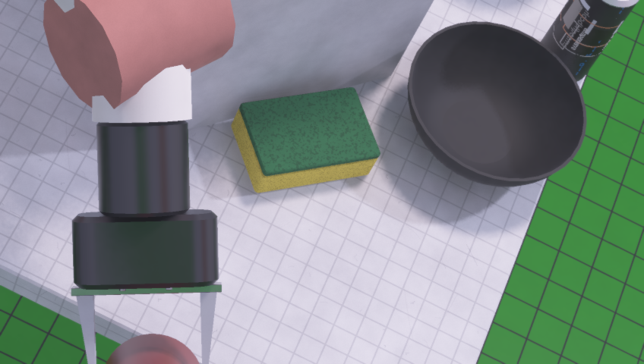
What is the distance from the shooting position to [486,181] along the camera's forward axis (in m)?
1.751

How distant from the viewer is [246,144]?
1.732 meters

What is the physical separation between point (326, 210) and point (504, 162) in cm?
18.3

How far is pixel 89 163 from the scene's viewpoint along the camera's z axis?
170.1cm

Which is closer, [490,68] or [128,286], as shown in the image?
[128,286]

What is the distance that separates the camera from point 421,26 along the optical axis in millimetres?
1880

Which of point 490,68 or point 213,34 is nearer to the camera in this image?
point 213,34

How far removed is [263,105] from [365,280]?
176 millimetres

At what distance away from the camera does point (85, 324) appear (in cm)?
148.8

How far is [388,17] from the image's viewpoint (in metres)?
1.730

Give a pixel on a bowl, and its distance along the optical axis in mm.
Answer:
(495, 104), 1851 mm

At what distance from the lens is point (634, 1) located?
70.54 inches

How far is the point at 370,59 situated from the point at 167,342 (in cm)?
38.4

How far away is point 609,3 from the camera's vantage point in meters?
1.784

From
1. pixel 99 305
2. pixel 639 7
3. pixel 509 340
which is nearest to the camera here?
pixel 99 305

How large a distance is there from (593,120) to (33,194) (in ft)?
4.808

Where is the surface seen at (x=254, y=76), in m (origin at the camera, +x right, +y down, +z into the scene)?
(-0.057, -0.090, 1.712)

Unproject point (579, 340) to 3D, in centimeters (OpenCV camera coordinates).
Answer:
(35.7, 22.0, 277.7)
